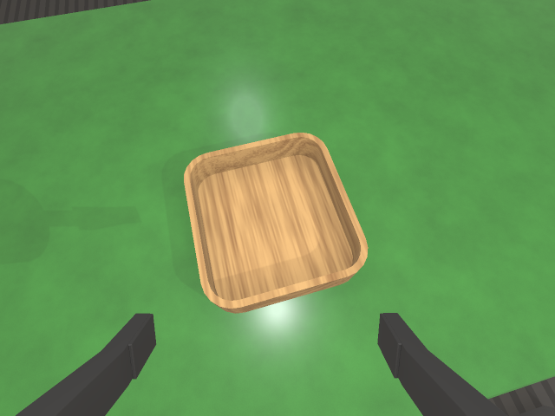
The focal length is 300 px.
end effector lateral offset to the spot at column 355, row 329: Right 9.3 centimetres
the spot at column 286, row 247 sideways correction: Right 1.7 centimetres
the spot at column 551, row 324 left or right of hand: Right
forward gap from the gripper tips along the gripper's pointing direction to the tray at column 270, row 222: 25.5 centimetres
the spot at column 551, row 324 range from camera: 34.1 centimetres
